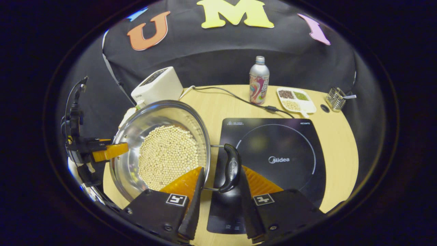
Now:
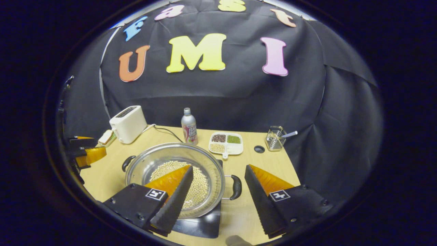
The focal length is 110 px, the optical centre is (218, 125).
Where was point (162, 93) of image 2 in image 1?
[200, 50]
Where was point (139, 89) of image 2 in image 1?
[165, 50]
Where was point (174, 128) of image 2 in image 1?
[226, 86]
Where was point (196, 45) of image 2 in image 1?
[234, 4]
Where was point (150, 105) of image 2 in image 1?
[184, 66]
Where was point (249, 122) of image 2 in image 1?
[303, 80]
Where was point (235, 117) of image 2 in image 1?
[289, 74]
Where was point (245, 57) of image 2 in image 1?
[292, 19]
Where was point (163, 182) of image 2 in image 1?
on the gripper
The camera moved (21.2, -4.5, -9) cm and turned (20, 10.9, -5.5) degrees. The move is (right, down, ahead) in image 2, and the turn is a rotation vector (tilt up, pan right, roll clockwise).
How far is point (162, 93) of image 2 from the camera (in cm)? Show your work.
Match in image 1: (200, 50)
Lens distortion: too large to triangulate
Depth by eye ≈ 62.6 cm
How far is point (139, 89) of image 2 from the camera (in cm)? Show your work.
Match in image 1: (165, 50)
Lens distortion: too large to triangulate
Depth by eye ≈ 59.5 cm
